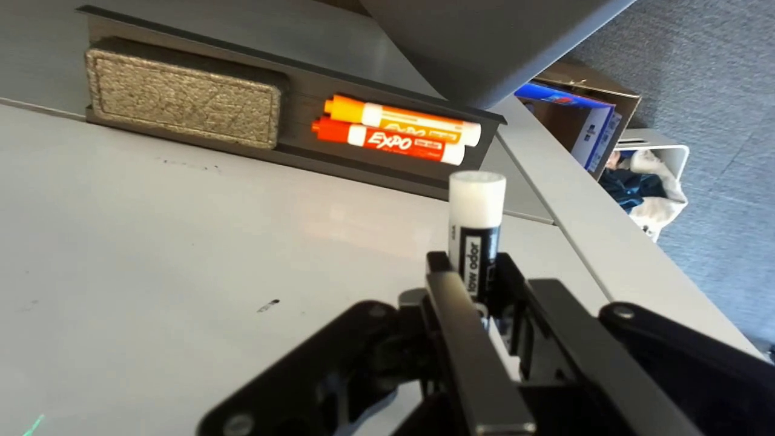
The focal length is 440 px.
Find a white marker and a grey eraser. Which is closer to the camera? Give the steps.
White marker: at (476, 206), depth ≈ 14.3 cm
Grey eraser: at (185, 97), depth ≈ 30.7 cm
Depths: 14.3 < 30.7
Closer: white marker
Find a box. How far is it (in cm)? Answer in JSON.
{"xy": [582, 115], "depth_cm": 111.9}
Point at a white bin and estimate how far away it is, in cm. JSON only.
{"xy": [657, 176], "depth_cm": 131.2}
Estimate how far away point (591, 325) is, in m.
0.108
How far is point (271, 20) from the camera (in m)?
0.806
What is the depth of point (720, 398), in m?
0.099
